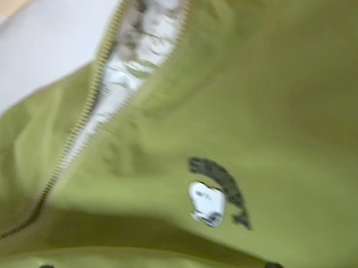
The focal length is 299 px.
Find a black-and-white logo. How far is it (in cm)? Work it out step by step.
Pixel: (206, 204)
Opposite edges: (190, 199), (240, 190)
Apparent size = √((240 − 190)² + (199 − 190)²) = 51 px
Real size ≈ 3.6 cm
Distance from the camera = focal length × real size ÷ apparent size = 299 × 3.6 ÷ 51 = 21.1 cm
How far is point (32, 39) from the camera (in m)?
0.48
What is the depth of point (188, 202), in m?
0.21
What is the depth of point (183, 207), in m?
0.22
